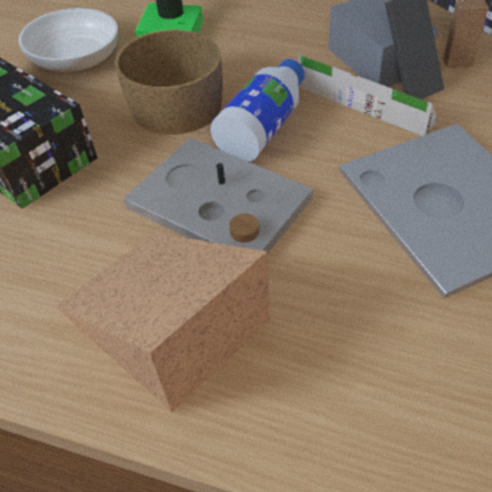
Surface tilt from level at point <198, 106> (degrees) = 86
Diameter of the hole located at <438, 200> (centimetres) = 4.6
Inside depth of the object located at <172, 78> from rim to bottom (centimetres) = 5.5
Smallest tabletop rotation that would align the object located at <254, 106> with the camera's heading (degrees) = 33
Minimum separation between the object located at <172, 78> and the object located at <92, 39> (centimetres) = 5.6
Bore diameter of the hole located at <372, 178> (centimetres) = 2.3
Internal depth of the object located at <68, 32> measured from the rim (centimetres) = 2.7
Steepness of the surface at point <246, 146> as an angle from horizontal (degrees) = 90
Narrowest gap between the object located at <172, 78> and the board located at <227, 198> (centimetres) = 2.1
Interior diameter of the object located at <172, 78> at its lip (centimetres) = 9.9
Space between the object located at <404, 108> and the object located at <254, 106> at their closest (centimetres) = 1.0
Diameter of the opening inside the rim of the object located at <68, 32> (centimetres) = 10.4
